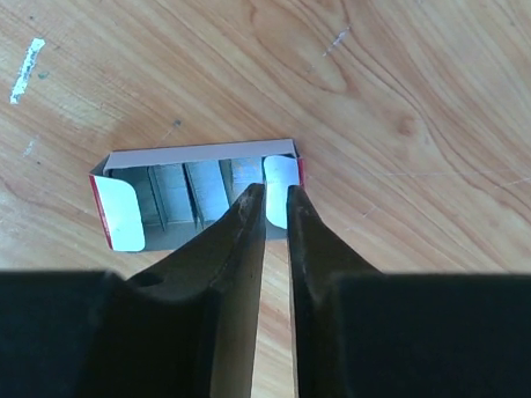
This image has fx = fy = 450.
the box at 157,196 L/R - Left
